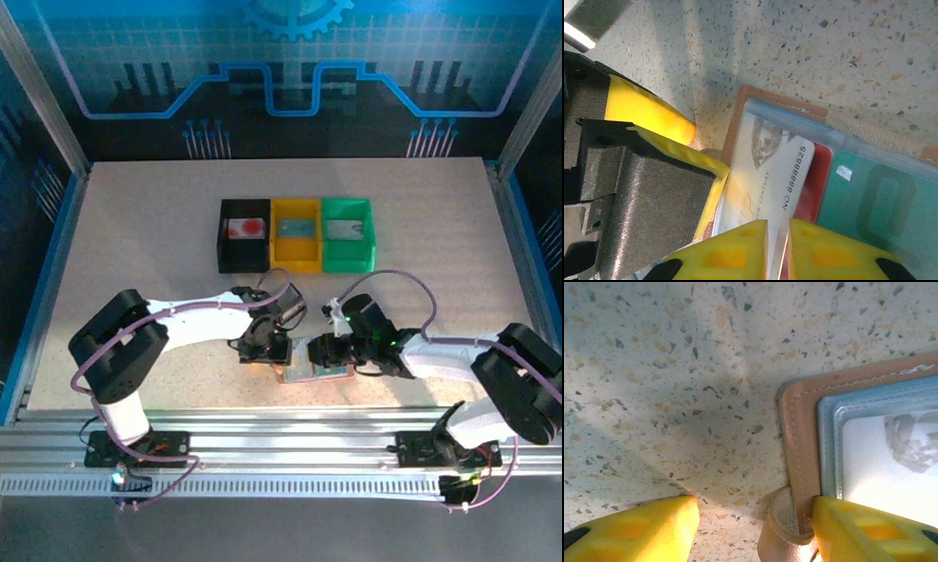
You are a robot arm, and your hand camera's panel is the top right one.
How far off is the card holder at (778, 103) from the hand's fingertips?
6.2 cm.

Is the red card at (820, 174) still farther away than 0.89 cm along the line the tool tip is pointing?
Yes.

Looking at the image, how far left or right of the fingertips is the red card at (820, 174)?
Right: 1.9 cm.

